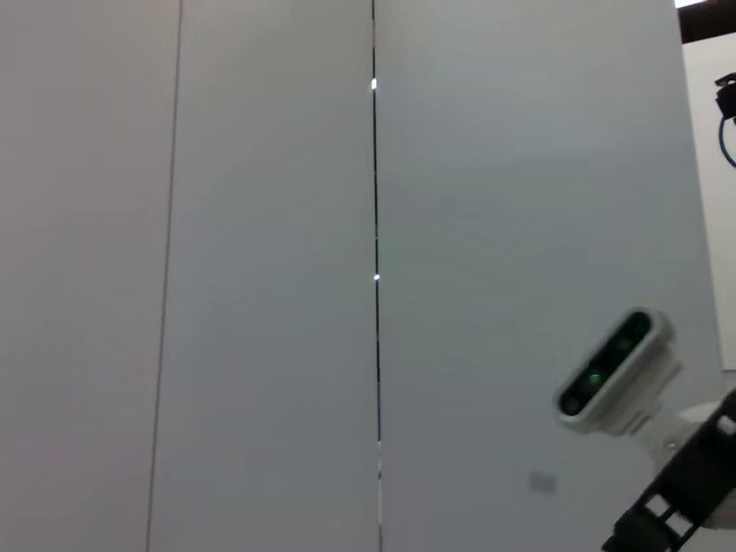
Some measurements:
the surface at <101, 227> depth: 503 mm
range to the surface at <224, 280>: 627 mm
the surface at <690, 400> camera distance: 792 mm
